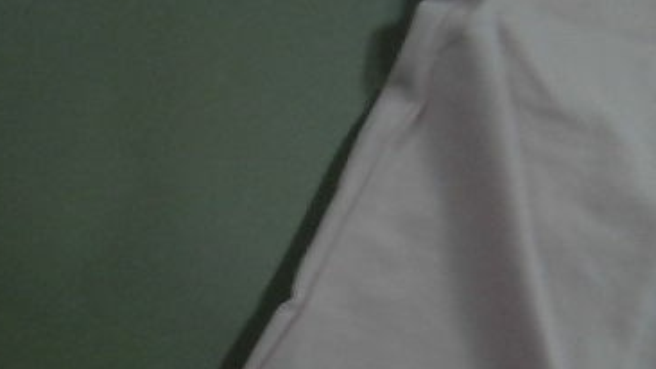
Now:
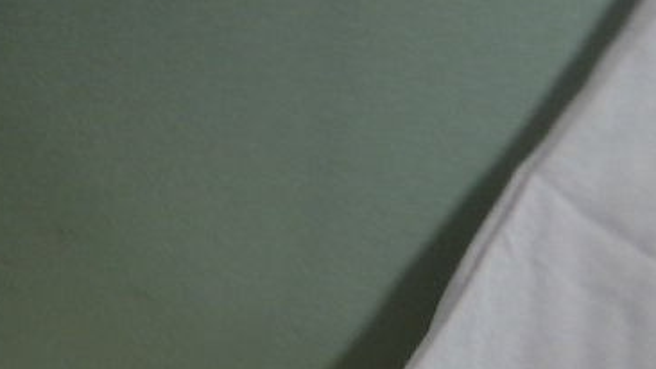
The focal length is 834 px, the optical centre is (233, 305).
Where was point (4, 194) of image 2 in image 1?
out of view
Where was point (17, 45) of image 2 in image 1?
out of view
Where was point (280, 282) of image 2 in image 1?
out of view
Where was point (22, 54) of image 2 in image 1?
out of view
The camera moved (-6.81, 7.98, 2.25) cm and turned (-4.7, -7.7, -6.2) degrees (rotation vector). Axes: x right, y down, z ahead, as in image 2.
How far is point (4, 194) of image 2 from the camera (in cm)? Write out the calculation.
Same point in image 1: out of view, so can't triangulate
Depth by eye ≈ 16.6 cm
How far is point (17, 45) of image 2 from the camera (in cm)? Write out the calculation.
Same point in image 1: out of view, so can't triangulate
Depth by eye ≈ 16.6 cm
